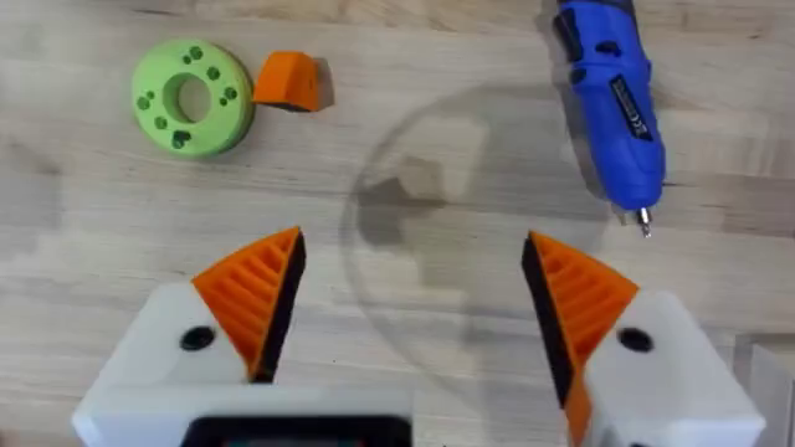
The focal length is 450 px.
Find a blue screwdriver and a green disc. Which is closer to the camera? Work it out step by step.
Blue screwdriver: at (594, 24), depth ≈ 30.9 cm
Green disc: at (183, 60), depth ≈ 34.4 cm
Compare the depths: 30.9 < 34.4
Closer: blue screwdriver
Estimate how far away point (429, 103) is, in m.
0.359
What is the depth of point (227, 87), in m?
0.346
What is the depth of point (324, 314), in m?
0.393
